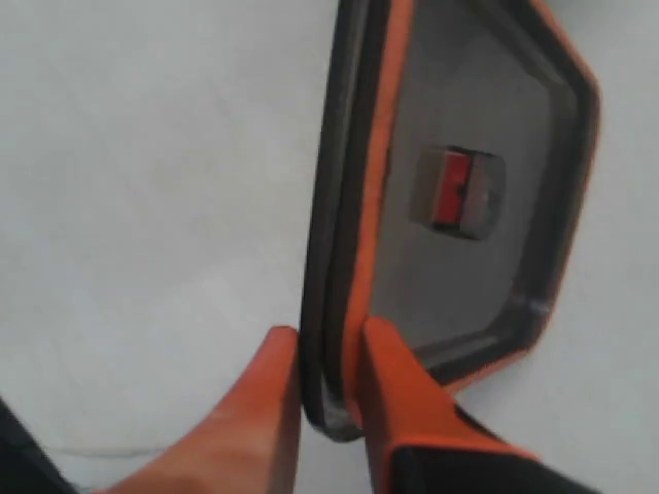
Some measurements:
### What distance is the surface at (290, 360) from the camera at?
approx. 96 millimeters

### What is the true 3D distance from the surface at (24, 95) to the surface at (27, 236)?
approx. 60 millimeters

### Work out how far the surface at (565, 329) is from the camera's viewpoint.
approx. 307 millimeters

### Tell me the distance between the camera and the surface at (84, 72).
approx. 220 millimeters

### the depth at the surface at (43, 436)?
approx. 237 millimeters

